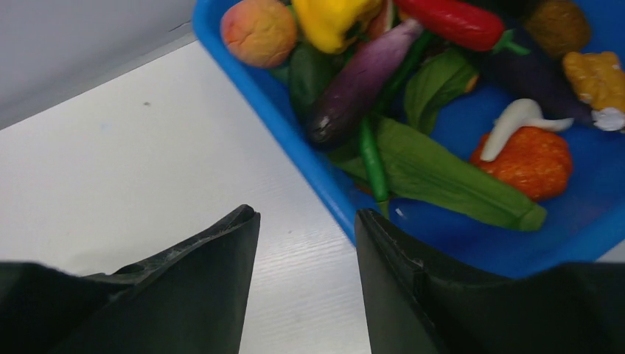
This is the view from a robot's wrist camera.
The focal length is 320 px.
Check whether the width of the purple eggplant at (346, 101) is under 0.09 metres.
A. Yes
B. No
A
How long is the purple eggplant at (346, 101)?
A. 0.208 metres
B. 0.133 metres
B
Can you see whether the red chili or the blue tub is farther from the camera?
A. the blue tub
B. the red chili
B
